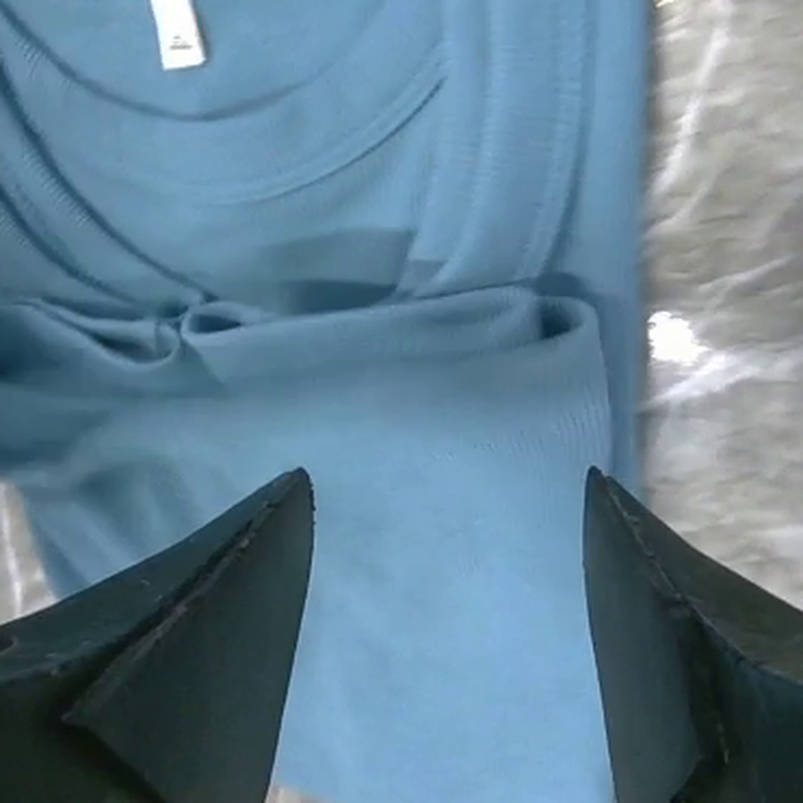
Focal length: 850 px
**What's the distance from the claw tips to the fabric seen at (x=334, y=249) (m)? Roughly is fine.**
0.08 m, roughly.

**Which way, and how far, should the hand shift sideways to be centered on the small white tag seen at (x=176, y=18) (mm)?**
It comes to 65 mm to the left.

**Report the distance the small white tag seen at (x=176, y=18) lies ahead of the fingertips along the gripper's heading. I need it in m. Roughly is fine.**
0.11 m or so.

